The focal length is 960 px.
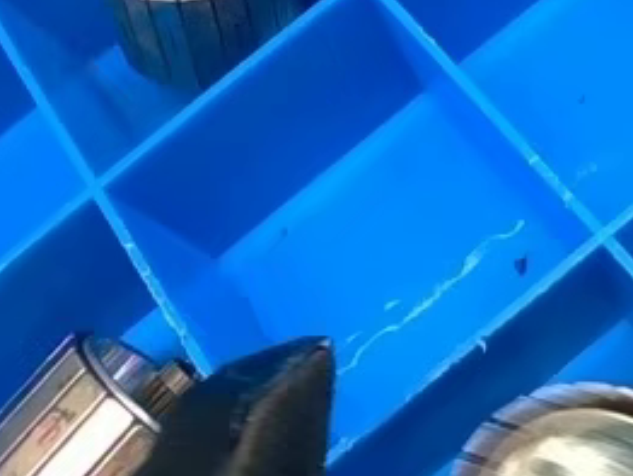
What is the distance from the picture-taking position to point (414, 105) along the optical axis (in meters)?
0.167

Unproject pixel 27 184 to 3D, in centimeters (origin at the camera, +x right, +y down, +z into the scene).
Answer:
(-5.4, -1.0, 19.3)

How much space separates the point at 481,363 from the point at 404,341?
3.3 cm

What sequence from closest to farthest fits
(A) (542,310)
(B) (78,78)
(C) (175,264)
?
1. (A) (542,310)
2. (C) (175,264)
3. (B) (78,78)

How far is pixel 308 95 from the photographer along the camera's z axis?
0.154 metres

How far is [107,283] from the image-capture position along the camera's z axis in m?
0.159

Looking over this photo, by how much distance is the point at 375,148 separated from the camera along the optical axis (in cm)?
16.7

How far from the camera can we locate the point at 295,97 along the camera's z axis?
0.154 m

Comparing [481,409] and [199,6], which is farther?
[199,6]

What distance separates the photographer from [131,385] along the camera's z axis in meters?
0.137

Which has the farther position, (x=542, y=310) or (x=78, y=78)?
(x=78, y=78)

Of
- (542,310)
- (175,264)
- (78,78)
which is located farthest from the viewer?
(78,78)

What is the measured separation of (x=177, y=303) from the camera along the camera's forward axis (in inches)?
5.27

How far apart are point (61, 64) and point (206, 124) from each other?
4.2 cm

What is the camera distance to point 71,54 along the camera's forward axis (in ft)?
0.614

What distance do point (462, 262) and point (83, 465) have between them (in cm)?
6.5

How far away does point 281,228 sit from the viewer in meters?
0.169

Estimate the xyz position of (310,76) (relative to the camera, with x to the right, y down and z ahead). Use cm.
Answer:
(-0.1, -2.5, 15.2)

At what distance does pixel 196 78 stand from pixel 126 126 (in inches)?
0.71

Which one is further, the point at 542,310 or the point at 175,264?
the point at 175,264

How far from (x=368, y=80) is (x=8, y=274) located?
63mm

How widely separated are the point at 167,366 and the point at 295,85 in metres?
0.047

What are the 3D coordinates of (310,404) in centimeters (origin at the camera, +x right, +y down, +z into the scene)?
(0.0, 1.7, 9.9)
